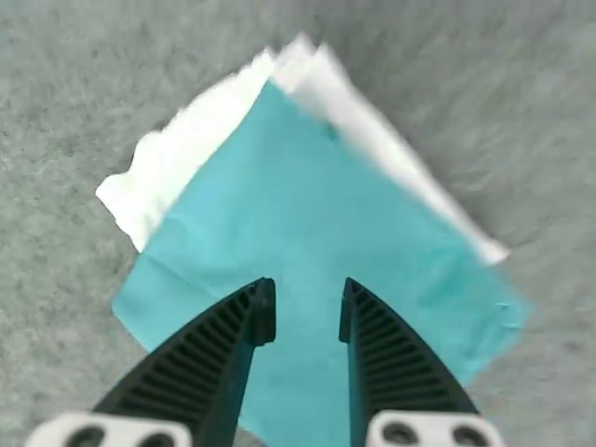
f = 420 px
pixel (420,181) depth value: 23 centimetres
depth reading for pixel (581,377): 24 centimetres
less depth (pixel (161,358) vs pixel (455,243)): pixel (161,358)
distance camera to pixel (307,191): 22 centimetres
straight-line distance pixel (581,377) to pixel (307,191): 19 centimetres
distance between pixel (510,104) and pixel (481,371): 15 centimetres
pixel (510,104) depth from viewpoint: 23 centimetres
